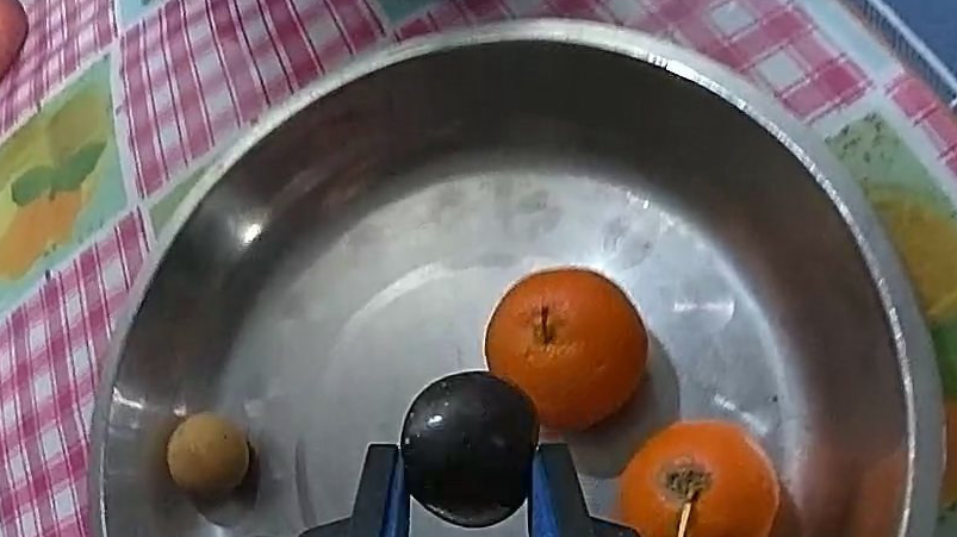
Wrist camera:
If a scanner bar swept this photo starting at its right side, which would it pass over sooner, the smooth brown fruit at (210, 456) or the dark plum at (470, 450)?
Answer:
The dark plum.
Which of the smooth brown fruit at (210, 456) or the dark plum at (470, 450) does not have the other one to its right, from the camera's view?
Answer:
The dark plum.
